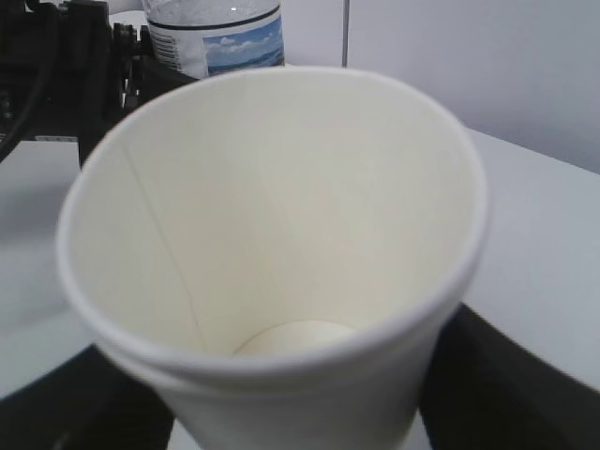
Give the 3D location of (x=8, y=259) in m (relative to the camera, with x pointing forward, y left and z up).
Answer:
(0.282, 0.178, -0.031)

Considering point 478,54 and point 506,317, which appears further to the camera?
point 478,54

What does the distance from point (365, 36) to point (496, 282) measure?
0.950 ft

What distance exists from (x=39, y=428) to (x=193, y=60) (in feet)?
0.68

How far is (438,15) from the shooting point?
0.39 m

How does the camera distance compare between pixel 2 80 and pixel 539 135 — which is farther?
pixel 539 135

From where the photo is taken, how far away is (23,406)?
0.07m

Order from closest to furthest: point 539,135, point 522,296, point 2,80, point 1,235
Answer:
point 2,80 < point 522,296 < point 1,235 < point 539,135

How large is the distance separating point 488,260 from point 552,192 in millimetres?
86

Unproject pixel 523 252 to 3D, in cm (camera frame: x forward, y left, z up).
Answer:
(26.7, -12.8, -2.6)

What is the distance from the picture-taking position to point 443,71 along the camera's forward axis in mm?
407

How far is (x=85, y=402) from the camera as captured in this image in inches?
2.69

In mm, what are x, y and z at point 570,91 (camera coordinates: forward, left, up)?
(339, -196, 85)

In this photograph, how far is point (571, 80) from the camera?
335mm

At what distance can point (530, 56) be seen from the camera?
34.8 centimetres

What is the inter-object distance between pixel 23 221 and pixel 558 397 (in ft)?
1.08

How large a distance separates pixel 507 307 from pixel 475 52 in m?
0.23

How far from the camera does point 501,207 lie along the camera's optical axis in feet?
0.98

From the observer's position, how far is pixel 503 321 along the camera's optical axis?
0.755ft

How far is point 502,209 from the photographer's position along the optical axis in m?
0.30

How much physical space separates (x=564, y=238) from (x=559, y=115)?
0.12 m

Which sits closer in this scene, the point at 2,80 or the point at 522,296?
the point at 2,80

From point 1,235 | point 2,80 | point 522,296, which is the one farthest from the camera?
point 1,235
